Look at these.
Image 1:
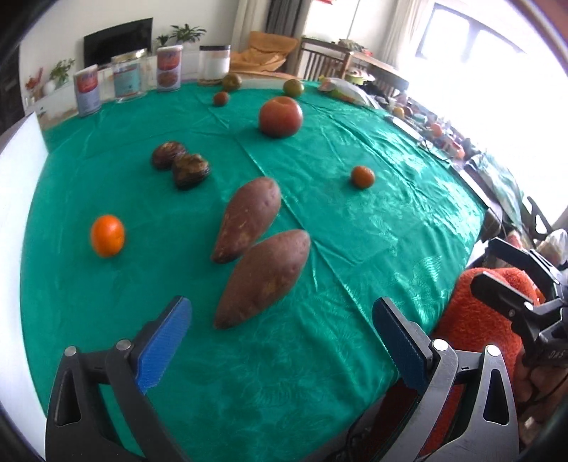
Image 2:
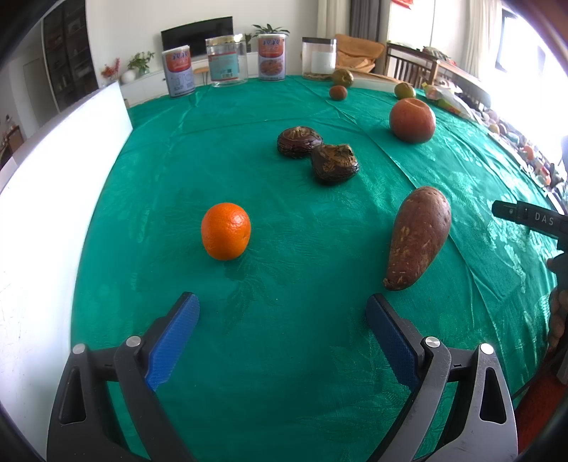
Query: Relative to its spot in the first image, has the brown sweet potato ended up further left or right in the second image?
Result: Right
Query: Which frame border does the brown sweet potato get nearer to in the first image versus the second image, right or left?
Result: Left
